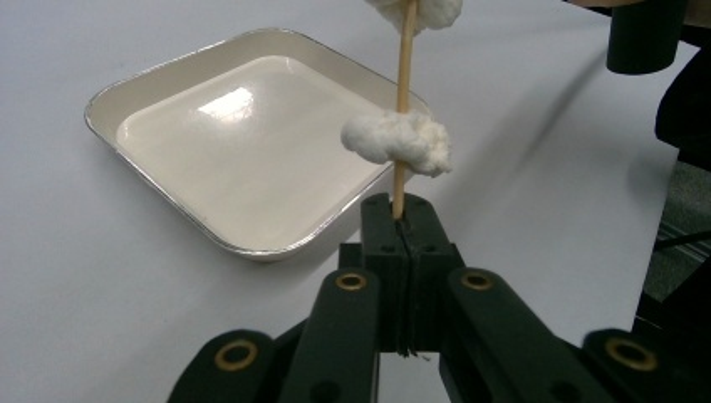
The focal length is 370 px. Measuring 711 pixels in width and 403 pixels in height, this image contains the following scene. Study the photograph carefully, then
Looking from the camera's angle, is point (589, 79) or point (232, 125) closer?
point (232, 125)

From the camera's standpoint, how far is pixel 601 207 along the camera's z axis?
0.213 m

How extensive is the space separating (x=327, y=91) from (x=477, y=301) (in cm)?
21.1

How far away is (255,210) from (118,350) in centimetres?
7.9

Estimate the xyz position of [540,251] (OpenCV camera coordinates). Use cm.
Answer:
(9.5, 2.5, 18.7)

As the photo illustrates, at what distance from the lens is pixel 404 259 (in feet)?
0.263

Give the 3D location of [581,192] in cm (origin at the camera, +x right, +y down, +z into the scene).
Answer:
(13.6, -0.6, 21.9)

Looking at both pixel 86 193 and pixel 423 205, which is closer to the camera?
pixel 423 205

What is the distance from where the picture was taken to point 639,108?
29.0cm

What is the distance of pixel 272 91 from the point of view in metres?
0.242

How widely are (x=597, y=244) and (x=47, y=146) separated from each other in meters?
0.299

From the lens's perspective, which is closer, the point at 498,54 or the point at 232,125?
the point at 232,125

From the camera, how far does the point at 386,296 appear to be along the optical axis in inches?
3.12

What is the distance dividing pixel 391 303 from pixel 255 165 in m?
0.141

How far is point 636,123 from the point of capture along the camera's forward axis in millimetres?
275

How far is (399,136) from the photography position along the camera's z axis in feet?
0.281

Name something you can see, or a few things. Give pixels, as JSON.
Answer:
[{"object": "skewer", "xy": [403, 109]}]

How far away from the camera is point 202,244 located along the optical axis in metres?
0.166
